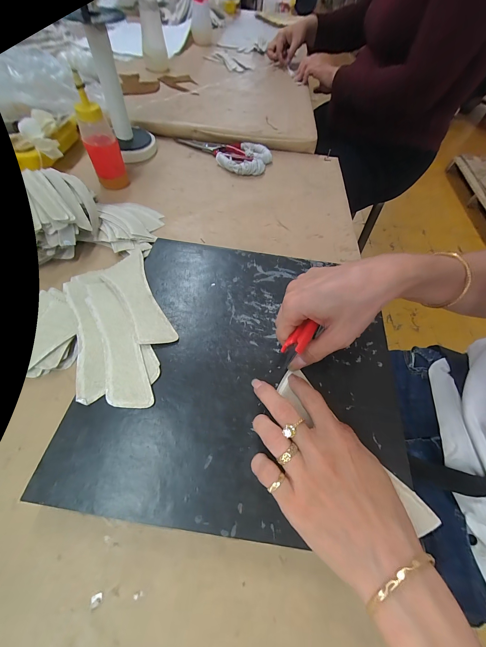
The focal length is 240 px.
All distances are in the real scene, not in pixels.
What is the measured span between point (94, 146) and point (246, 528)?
1.745ft

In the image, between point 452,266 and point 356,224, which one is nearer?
point 452,266

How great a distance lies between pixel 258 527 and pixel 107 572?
0.119 meters

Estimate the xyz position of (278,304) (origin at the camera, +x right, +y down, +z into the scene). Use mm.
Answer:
(43, -24, 298)

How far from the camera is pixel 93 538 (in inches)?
7.63

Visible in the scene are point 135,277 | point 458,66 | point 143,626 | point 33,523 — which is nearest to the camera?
point 143,626

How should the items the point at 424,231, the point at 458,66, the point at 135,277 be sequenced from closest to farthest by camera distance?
the point at 135,277 < the point at 458,66 < the point at 424,231

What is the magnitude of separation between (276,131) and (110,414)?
629mm

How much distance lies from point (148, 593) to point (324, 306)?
0.256 metres

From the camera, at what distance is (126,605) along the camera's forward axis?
17.7 cm

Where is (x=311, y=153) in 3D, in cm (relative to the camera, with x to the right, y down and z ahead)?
(15.5, -38.8, 55.7)

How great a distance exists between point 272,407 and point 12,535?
0.228 m

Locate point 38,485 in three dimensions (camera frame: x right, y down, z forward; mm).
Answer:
(-160, 126, 191)

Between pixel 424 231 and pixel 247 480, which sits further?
pixel 424 231

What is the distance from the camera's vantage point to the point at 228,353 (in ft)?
0.855

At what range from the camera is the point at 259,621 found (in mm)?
179

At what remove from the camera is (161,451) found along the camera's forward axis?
209 mm

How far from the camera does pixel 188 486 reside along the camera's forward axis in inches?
7.81

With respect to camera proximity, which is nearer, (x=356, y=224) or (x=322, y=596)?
(x=322, y=596)

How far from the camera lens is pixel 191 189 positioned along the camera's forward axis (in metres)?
0.453

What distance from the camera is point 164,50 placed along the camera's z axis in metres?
0.669

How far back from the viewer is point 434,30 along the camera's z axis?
0.527m

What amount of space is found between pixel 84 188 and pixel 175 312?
0.820 feet
